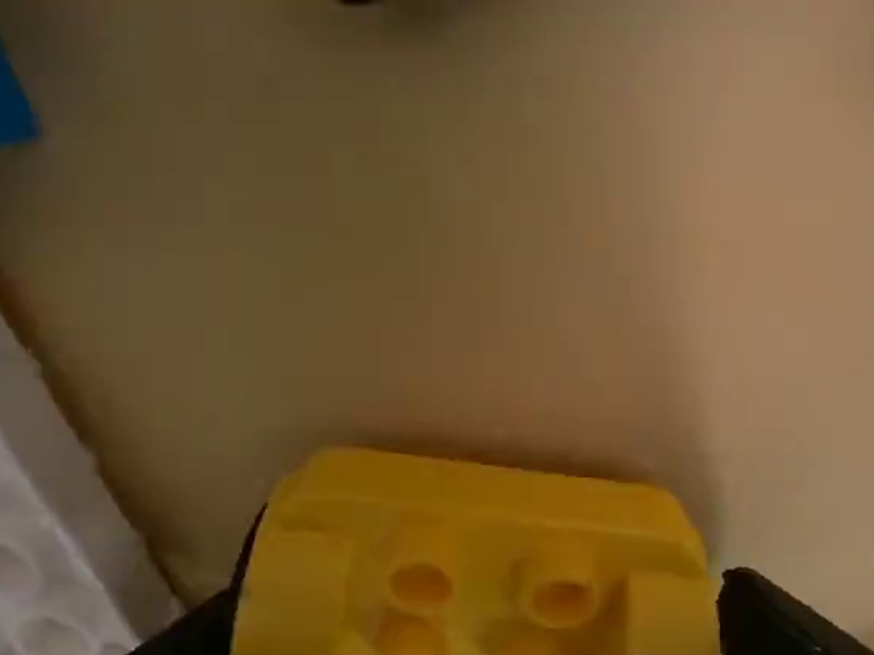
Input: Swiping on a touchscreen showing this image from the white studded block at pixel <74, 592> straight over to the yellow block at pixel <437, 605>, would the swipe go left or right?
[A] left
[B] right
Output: [B] right
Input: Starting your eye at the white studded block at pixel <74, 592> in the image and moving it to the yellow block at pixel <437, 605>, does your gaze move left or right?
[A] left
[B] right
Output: [B] right
